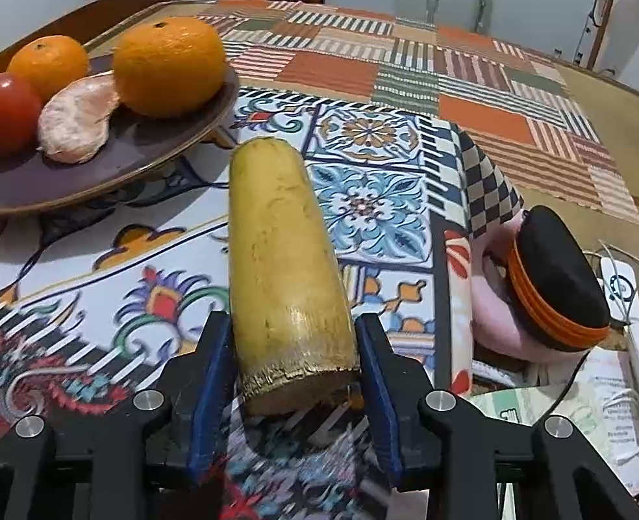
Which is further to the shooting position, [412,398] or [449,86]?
[449,86]

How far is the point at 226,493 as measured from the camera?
0.10 metres

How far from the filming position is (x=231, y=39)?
0.83m

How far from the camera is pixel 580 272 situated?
0.27 m

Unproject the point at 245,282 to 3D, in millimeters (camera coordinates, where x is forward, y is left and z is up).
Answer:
(118, 22, -7)

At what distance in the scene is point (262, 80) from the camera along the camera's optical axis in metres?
0.68

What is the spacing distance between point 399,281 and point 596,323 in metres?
0.21

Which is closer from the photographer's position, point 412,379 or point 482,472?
point 482,472

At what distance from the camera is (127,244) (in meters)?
0.16

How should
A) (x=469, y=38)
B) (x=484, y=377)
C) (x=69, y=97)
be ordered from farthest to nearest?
(x=469, y=38) → (x=484, y=377) → (x=69, y=97)

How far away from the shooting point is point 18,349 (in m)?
0.12

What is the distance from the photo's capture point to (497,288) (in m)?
0.35

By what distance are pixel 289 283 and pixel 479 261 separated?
0.943 feet

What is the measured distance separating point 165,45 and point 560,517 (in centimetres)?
22.9

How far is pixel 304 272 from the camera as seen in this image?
0.12 metres

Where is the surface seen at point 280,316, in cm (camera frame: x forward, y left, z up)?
(10.6, 1.0, -1.5)

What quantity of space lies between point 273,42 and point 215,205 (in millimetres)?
795

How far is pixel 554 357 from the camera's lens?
307 millimetres

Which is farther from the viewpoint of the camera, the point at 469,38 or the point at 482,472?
the point at 469,38

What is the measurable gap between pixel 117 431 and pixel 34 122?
200 millimetres

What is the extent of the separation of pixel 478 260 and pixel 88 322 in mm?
320

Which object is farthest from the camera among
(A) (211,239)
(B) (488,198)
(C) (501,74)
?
(C) (501,74)

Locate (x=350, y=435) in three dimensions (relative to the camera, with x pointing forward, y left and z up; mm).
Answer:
(117, -10, -55)
